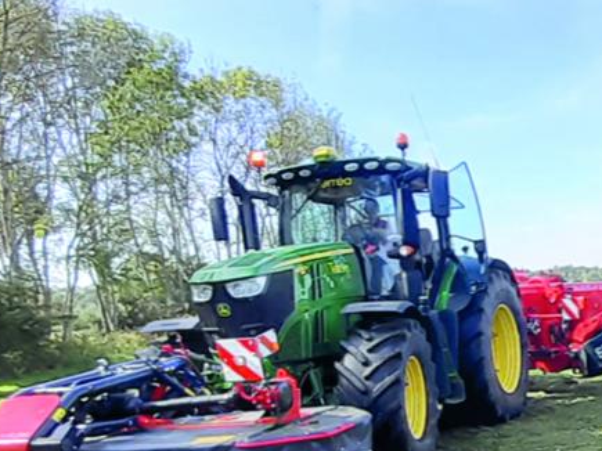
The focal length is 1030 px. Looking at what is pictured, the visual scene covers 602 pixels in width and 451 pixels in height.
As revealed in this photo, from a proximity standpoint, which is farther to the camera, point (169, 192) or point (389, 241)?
point (169, 192)

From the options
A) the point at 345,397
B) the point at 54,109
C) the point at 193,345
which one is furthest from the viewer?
the point at 54,109

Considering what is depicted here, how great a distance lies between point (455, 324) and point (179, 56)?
1942 cm

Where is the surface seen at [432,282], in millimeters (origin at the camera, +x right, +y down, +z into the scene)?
(899, 394, 7029)

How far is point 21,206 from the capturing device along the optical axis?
23.8 m

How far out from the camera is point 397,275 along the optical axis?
688cm

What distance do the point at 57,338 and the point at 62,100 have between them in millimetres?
6837

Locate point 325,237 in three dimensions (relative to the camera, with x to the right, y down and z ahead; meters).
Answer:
(0.18, 0.08, 7.21)

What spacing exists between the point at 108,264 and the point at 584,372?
1911 cm

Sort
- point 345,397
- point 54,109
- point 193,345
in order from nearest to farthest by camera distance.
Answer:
point 345,397 < point 193,345 < point 54,109

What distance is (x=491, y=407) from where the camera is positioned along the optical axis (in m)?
7.16

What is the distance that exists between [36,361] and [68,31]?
8.18 metres

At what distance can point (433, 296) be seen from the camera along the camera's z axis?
274 inches

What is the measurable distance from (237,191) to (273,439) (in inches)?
146

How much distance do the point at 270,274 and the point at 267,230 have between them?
5.38 ft

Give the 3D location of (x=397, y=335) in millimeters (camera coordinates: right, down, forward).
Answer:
(546, 621, 5809)

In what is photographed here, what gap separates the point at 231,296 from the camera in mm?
6230

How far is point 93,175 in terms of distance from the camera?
25256 mm

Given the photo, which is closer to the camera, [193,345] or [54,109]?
[193,345]

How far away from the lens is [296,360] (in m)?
6.07

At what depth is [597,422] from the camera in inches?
275

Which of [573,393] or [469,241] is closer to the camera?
[469,241]

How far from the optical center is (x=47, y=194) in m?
24.4
